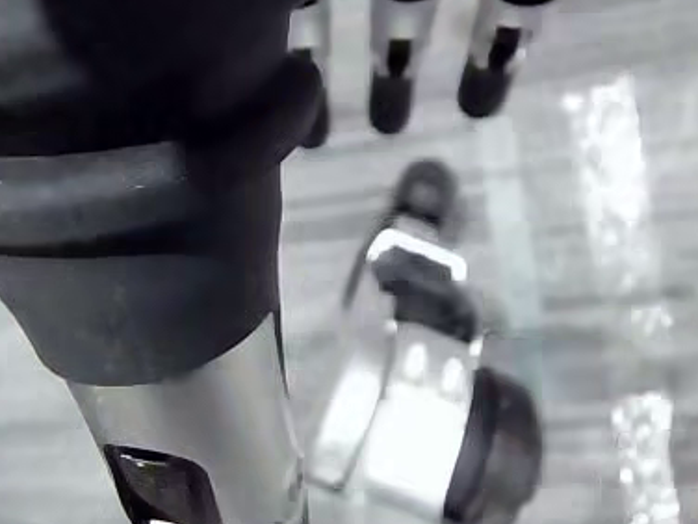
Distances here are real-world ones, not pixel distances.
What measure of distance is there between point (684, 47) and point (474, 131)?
22.5 centimetres

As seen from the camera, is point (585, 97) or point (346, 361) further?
point (585, 97)

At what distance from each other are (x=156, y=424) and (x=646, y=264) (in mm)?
594

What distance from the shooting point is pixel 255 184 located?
6.9 centimetres

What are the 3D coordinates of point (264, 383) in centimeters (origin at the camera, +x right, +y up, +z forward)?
(-1.4, -2.0, 9.6)

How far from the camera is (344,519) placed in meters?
0.229

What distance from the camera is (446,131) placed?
2.014ft

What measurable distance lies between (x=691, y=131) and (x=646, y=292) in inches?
6.74

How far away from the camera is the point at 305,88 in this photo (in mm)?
67

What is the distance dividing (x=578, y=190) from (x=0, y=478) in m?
0.771

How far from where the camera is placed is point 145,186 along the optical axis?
0.196ft

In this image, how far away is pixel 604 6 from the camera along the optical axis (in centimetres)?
57.4

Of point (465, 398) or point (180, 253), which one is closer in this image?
point (180, 253)

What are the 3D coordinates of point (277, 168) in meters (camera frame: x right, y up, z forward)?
(-0.009, 0.012, 0.072)

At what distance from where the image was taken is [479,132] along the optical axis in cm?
60.6

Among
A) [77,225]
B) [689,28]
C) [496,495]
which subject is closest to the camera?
[77,225]

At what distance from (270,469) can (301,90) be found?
0.073 metres

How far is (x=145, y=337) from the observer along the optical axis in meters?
0.076

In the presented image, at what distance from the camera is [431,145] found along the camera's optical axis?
2.025 ft

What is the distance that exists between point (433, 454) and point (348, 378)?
0.155 ft

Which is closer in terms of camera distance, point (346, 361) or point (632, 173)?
point (346, 361)

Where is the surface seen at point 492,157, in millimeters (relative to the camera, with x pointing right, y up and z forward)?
(157, 115, 604)

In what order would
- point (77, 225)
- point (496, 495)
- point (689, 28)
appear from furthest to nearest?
point (689, 28) > point (496, 495) > point (77, 225)
